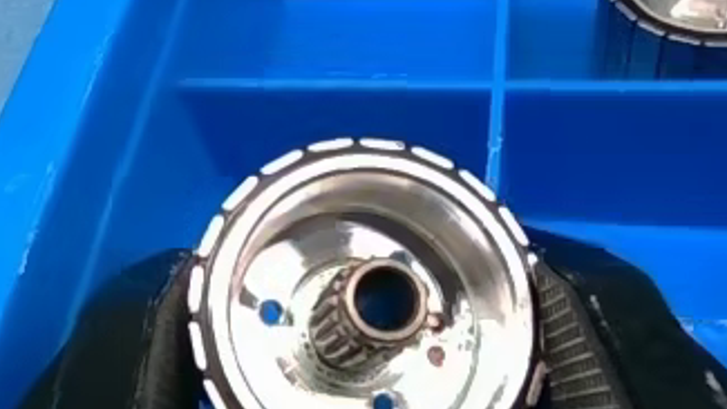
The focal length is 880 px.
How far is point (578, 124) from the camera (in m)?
0.133
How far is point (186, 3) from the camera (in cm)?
14.8
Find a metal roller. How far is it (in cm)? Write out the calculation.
Pixel: (361, 280)
Endpoints: (190, 336), (534, 308)
Apparent size = √((534 − 190)² + (336 − 308)²) = 345 px
Real size ≈ 3.6 cm
Distance = focal length × real size ÷ apparent size = 880 × 3.6 ÷ 345 = 9.2 cm
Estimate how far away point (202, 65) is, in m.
0.155
